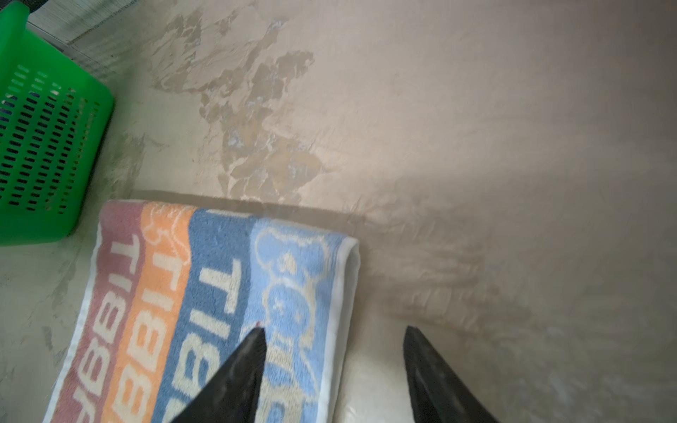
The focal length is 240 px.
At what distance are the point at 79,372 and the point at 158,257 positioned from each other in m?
0.141

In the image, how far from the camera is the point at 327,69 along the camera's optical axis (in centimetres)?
17.3

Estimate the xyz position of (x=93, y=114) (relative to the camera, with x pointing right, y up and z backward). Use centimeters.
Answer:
(-29.8, 10.9, -29.3)

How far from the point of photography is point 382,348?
122 mm

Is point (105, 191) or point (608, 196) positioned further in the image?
point (105, 191)

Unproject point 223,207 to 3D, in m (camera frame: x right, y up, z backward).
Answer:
(-0.090, 0.001, -0.193)

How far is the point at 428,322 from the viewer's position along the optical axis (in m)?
0.115

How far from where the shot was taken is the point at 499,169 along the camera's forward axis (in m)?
0.114

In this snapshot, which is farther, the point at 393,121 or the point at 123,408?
the point at 123,408

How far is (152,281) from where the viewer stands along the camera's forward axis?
0.201m

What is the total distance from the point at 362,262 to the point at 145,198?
240 mm

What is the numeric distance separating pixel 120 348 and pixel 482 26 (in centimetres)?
34.3

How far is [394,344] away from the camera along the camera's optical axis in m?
0.120

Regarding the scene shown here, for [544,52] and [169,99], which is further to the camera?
[169,99]

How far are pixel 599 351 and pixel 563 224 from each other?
0.045m

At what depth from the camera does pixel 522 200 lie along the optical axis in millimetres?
108

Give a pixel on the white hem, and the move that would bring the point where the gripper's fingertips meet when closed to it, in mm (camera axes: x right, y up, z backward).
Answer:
(342, 311), offset (5, 0, -29)

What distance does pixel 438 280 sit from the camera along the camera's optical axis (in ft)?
0.381
